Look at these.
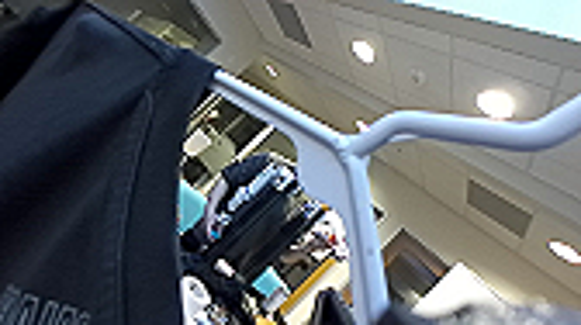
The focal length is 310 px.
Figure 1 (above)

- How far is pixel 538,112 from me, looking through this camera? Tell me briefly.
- I'd say 1.94 metres.
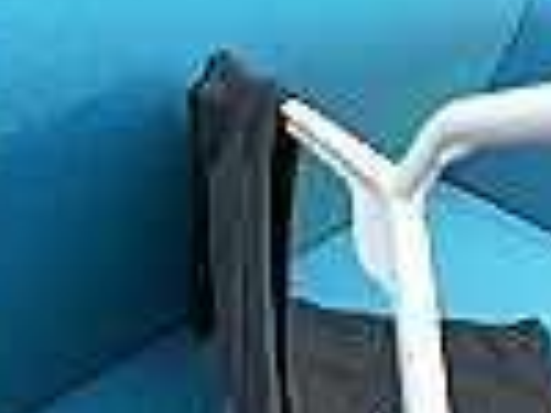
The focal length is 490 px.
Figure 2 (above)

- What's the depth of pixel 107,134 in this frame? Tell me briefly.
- Its depth is about 0.32 metres.
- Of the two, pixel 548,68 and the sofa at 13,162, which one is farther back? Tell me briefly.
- Pixel 548,68 sits farther back.
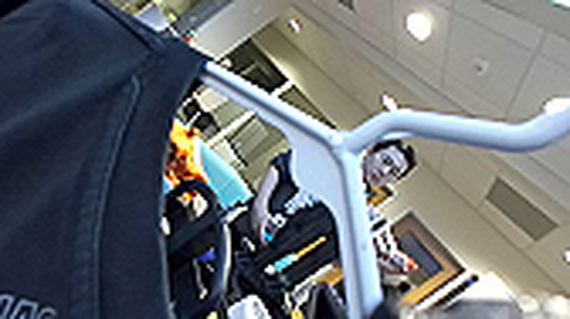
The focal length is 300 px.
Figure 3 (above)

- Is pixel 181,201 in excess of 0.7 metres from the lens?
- Yes.
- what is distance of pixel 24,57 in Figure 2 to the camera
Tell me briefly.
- Roughly 0.26 metres from the viewpoint.
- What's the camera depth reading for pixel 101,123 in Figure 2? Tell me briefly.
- Maybe 0.31 metres.
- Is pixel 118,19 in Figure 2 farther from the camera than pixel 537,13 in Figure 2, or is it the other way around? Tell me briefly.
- Looks like pixel 537,13 in Figure 2.
